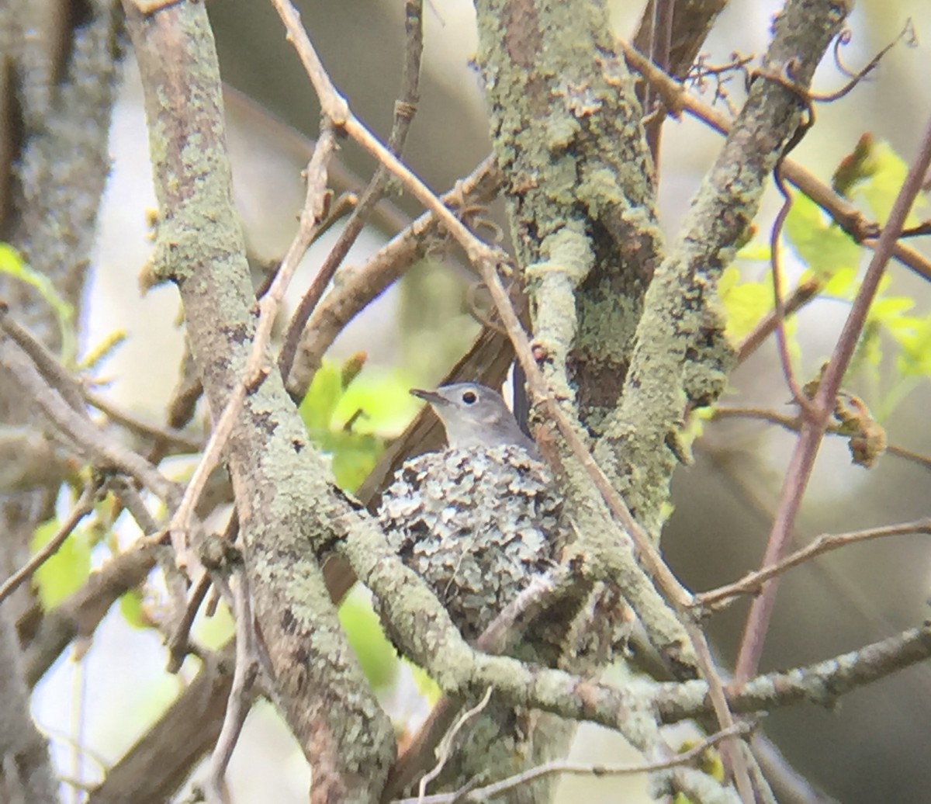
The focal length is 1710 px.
(1) Measure longest side of the bare twig at column 257, row 341.
Solution: About 4.5 inches, I think.
(2) narrower than 1 inch, the lichen-covered nest at column 474, row 526?
Solution: No.
(3) From this photo, how wide is the curled tendril at column 873, row 61?
Solution: Around 0.6 inches, I'd say.
(4) What is the Euclidean distance between the bare twig at column 257, row 341 and the lichen-covered nest at column 474, row 526?
Solution: About 5.4 inches, straight-line.
